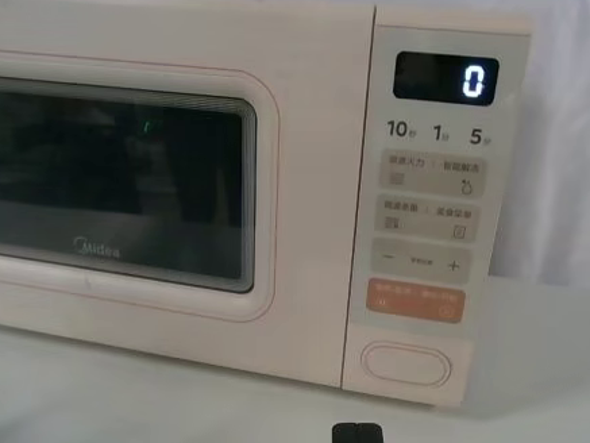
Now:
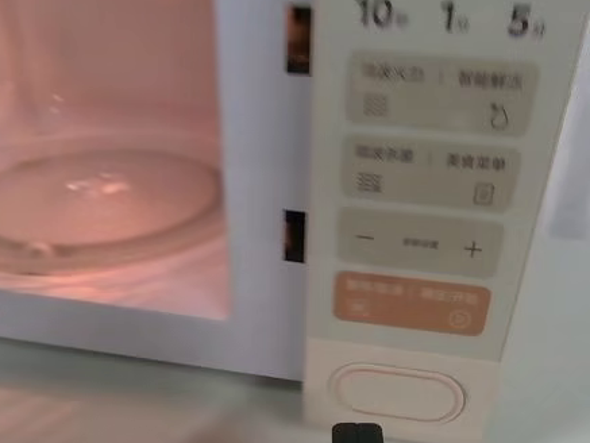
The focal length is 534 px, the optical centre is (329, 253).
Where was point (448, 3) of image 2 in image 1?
[438, 126]
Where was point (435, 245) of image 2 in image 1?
[430, 262]
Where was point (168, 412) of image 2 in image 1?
[246, 380]
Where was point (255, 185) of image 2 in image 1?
[323, 223]
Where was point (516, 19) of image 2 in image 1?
[474, 135]
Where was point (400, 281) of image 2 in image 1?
[409, 285]
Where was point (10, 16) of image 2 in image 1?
hidden
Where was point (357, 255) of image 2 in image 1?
[382, 268]
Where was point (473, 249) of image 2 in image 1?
[453, 265]
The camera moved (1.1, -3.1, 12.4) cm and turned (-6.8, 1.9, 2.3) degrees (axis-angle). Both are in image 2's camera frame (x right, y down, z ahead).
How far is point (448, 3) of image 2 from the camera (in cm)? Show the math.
Match in image 1: (438, 126)
Lens distortion: small
Without the rotation = (438, 126) rotated by (6.8, -1.9, -2.3) degrees = (417, 54)
Parallax in y = 54 − 3 = 51 px
Pixels from centre = 54 − 253 = -199 px
Depth = (focal length × move down − pixels from centre × move ahead) ÷ parallax = (534 × (-3.1) − (-199) × 12.4) ÷ 51 = (-1655.4 − (-2467.6)) ÷ 51 = 812.2 ÷ 51 = 15.9 cm
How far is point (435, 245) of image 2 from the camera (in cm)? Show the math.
Match in image 1: (430, 262)
Lens distortion: small
Without the rotation = (430, 262) rotated by (6.8, -1.9, -2.3) degrees = (411, 195)
Parallax in y = 195 − 245 = -50 px
Pixels from centre = 195 − 253 = -58 px
Depth = (focal length × move down − pixels from centre × move ahead) ÷ parallax = (534 × (-3.1) − (-58) × 12.4) ÷ (-50) = (-1655.4 − (-719.2)) ÷ (-50) = -936.2 ÷ (-50) = 18.7 cm
